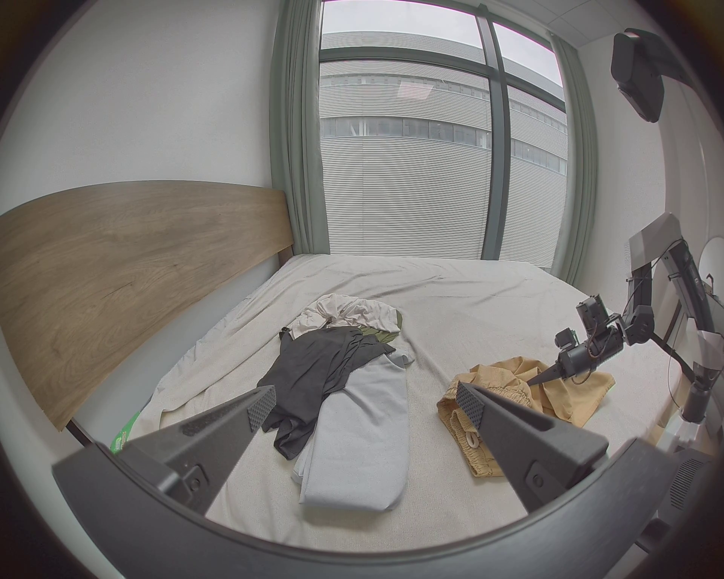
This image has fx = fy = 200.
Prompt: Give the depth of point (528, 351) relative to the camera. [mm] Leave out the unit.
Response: 449

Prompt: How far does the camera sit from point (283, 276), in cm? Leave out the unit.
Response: 98.3

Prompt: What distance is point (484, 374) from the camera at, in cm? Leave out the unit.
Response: 31.4

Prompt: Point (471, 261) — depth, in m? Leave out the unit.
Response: 1.322

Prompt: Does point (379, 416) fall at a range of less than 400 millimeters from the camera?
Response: Yes

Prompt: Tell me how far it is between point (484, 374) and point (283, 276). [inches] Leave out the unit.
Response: 37.7

